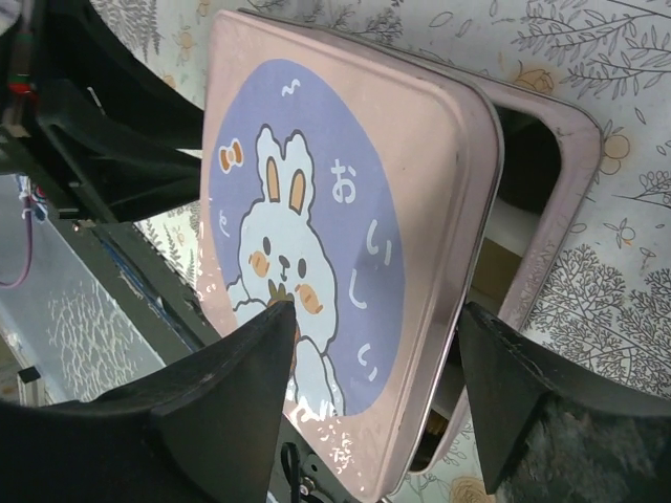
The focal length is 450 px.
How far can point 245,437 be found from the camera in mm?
97

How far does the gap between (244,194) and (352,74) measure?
104 mm

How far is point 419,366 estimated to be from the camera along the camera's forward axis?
0.152 metres

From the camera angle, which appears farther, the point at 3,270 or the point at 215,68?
the point at 3,270

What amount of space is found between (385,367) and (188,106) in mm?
201

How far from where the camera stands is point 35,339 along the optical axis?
804mm

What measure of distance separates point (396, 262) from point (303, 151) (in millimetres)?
67

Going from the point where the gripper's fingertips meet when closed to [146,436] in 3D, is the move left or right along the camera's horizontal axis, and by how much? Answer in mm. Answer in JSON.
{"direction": "left", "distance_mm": 37}

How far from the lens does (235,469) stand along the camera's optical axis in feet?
0.297

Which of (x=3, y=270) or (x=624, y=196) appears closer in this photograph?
(x=624, y=196)

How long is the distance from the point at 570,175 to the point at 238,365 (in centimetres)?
13.7

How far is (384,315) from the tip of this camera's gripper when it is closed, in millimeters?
14

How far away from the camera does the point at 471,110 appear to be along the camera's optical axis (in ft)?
0.401

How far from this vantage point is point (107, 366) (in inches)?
24.06

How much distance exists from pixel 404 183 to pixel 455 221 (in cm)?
2.2

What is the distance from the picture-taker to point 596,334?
198mm

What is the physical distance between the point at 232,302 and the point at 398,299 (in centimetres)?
14.4

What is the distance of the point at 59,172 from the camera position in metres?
0.239

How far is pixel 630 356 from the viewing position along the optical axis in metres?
0.190

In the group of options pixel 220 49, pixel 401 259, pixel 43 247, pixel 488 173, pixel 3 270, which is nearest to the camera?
pixel 488 173

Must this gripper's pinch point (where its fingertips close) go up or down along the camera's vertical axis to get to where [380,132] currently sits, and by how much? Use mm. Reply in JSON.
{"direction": "up", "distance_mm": 59}

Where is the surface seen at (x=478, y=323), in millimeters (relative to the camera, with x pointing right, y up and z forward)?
(38, -19, 118)

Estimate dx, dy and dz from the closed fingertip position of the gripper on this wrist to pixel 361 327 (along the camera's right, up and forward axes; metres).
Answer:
(-0.003, -0.009, 0.025)

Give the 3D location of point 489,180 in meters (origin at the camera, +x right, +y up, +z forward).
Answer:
(0.044, 0.020, 0.127)

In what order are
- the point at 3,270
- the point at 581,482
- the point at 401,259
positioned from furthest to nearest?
the point at 3,270 → the point at 401,259 → the point at 581,482

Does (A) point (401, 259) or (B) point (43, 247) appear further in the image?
(B) point (43, 247)

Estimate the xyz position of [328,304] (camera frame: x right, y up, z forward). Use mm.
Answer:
(-2, -22, 191)
